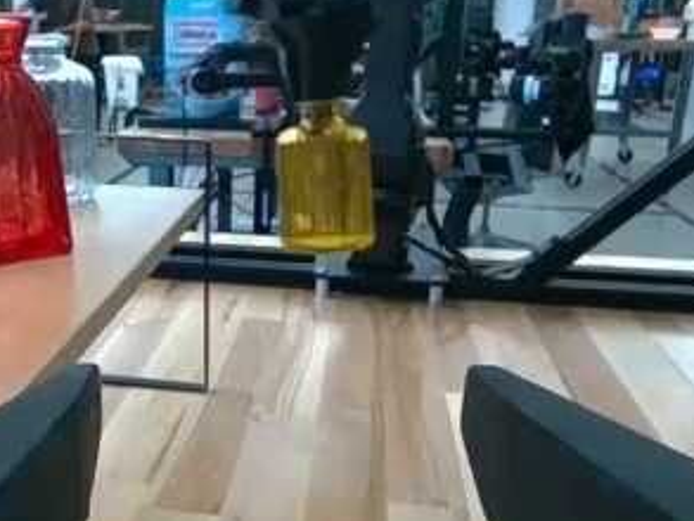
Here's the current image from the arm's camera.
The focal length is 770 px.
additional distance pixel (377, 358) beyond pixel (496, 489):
20.7 in
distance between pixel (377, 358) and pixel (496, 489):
20.8 in
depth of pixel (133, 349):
23.8 in
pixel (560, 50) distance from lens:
72.4 in
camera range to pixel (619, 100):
217.1 in
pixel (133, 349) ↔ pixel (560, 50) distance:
59.0 in
